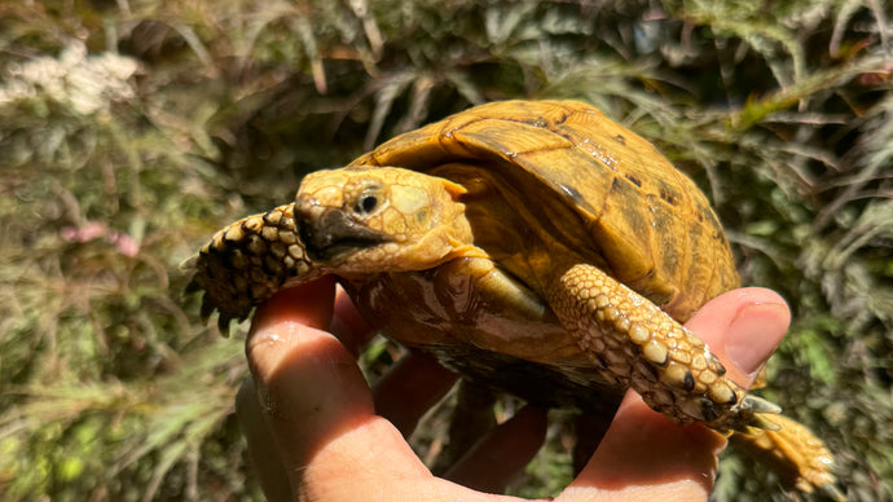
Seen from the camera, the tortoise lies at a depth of 263 millimeters.
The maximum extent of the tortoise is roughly 145 millimeters.
